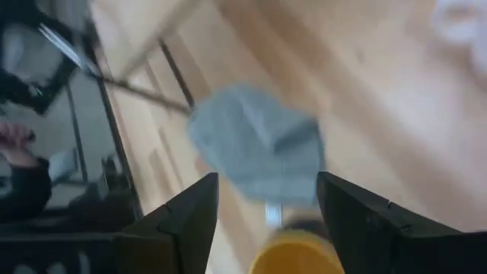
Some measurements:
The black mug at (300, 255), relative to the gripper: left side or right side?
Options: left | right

right

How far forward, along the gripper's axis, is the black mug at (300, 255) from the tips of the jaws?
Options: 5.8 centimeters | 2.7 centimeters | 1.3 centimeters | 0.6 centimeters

5.8 centimeters

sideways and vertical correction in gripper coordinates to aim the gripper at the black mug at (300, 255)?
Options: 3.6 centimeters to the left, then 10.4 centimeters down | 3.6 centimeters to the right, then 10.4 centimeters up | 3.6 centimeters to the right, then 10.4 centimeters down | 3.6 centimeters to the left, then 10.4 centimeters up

3.6 centimeters to the right, then 10.4 centimeters down

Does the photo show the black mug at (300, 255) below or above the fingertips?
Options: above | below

below

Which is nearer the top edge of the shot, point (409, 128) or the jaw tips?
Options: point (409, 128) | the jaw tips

point (409, 128)

